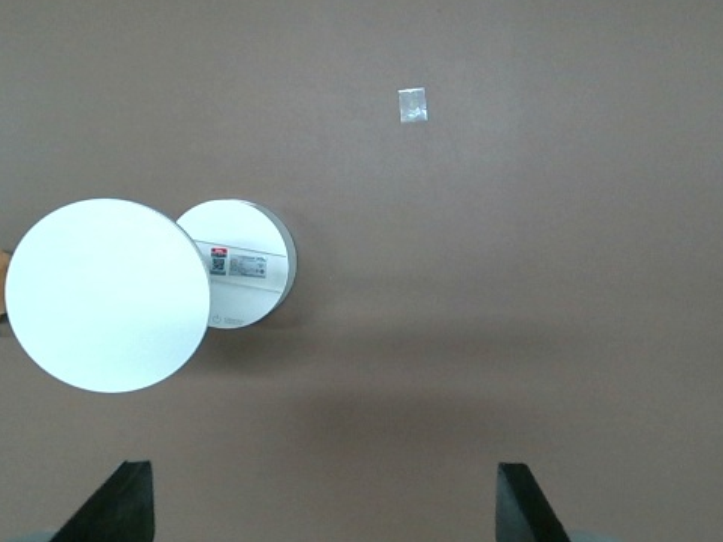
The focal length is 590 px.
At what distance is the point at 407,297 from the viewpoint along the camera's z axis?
1.804 ft

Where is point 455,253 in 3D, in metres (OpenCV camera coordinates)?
(0.087, -0.016, 0.542)

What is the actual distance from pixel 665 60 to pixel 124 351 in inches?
19.67

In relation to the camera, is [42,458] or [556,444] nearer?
[556,444]

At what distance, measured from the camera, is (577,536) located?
1.814 feet

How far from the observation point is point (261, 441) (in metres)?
0.577

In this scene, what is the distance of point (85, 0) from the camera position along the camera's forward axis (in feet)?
1.780

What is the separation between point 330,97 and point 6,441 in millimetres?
478

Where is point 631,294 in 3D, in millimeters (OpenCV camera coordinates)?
(248, 21, 533)

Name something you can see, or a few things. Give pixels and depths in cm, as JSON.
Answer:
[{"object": "white round stand", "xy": [238, 265], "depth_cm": 53.3}]

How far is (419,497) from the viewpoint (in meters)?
0.570

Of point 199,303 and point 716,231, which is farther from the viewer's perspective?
point 716,231

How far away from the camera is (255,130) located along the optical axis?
0.544 metres

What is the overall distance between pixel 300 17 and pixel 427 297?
28.4 centimetres

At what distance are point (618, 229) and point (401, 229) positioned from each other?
7.77 inches

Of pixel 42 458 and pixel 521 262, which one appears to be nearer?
pixel 521 262

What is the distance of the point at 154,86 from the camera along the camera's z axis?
54.6 cm

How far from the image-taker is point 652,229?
52.6 centimetres
